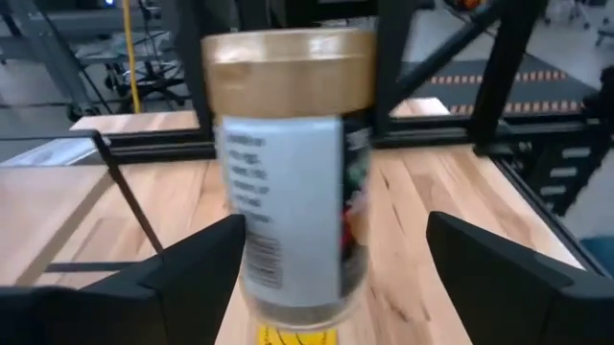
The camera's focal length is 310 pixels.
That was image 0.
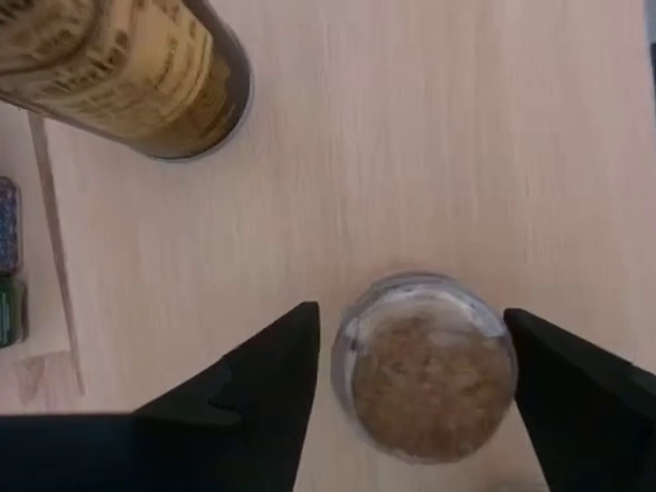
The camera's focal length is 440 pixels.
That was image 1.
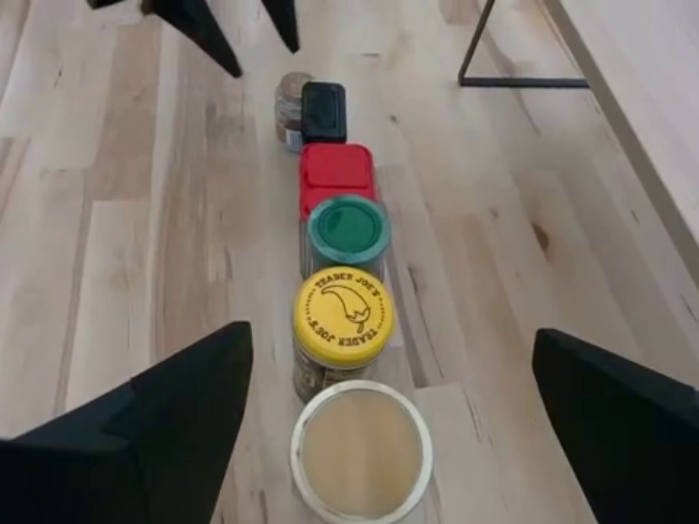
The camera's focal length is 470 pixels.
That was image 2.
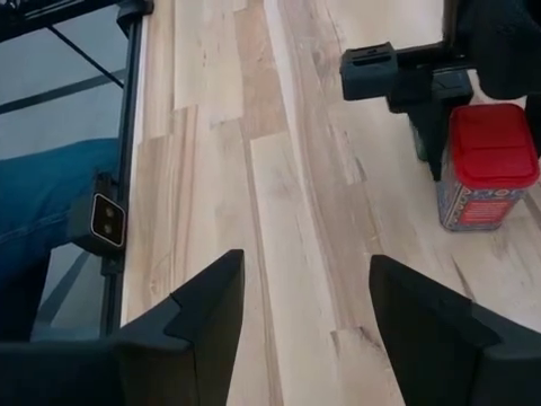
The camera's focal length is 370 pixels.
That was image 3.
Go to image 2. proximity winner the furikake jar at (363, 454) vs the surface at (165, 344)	the furikake jar at (363, 454)
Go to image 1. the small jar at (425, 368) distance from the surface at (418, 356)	0.3 centimeters
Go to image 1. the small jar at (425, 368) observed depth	8.0 centimeters
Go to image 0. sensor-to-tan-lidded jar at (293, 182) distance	9.5 centimeters
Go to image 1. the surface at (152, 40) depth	9.0 centimeters
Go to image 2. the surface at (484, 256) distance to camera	37.8 centimeters
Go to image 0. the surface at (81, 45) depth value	212.2 centimeters
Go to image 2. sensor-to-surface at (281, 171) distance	40.3 centimeters
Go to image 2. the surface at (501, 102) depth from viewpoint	47.6 centimeters
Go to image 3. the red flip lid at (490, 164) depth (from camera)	22.9 centimeters
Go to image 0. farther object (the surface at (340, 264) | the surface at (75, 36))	the surface at (75, 36)
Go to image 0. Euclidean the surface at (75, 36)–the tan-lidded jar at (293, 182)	259.9 centimeters
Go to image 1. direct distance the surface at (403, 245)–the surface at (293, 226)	3.6 centimeters
